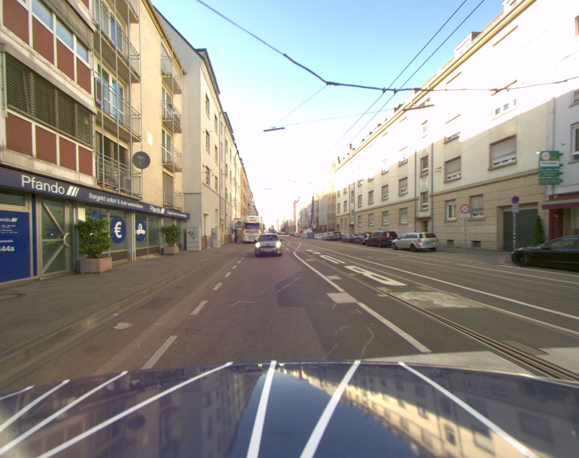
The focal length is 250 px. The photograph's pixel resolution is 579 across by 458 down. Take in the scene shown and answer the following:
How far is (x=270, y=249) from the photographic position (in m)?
14.9

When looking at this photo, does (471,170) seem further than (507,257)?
Yes

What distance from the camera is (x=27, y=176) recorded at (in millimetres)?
5720

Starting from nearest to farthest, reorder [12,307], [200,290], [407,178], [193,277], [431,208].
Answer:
[12,307] < [200,290] < [193,277] < [431,208] < [407,178]

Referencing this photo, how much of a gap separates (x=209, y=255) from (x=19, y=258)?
407 inches

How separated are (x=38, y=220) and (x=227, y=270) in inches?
261

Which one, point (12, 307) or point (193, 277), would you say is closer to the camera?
point (12, 307)

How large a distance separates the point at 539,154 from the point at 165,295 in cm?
1952

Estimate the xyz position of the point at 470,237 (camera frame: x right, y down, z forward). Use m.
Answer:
(13.17, 0.64, 19.10)

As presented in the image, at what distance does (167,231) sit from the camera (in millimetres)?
14899

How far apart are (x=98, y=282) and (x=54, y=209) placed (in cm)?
268

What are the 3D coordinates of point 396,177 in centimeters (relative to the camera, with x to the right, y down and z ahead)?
(1211, -577, 2932)

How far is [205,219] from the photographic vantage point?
22.2m

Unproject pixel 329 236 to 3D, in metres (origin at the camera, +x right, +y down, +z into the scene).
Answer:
(6.90, 1.31, 44.05)

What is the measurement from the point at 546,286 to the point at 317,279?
20.9 feet

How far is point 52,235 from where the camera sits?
715cm

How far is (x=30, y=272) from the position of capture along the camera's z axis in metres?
6.40

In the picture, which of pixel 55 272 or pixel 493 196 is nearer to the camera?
pixel 55 272

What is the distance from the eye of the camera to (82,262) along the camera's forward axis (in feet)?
26.9

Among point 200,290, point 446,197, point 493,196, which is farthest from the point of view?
point 446,197

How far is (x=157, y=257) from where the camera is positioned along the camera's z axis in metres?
14.2

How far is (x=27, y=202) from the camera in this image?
6355 millimetres

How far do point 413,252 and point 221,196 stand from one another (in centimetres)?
1943
